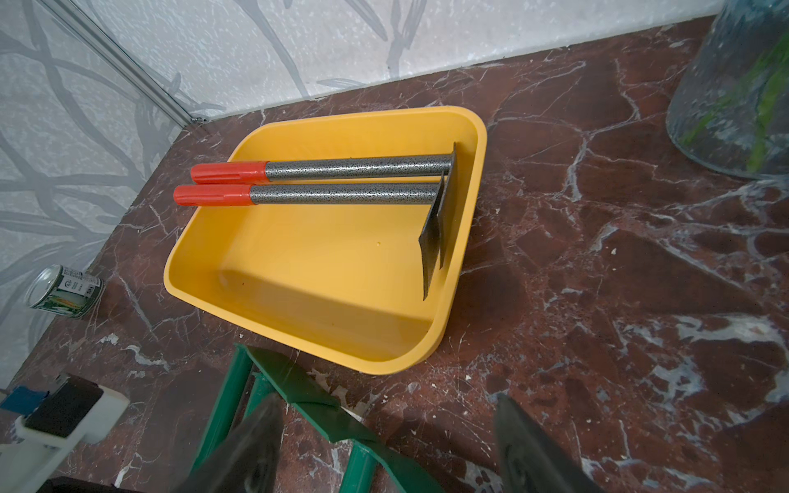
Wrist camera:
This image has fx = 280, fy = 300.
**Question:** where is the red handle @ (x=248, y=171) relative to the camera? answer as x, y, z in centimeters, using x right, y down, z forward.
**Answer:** (-17.0, -8.8, 34.3)

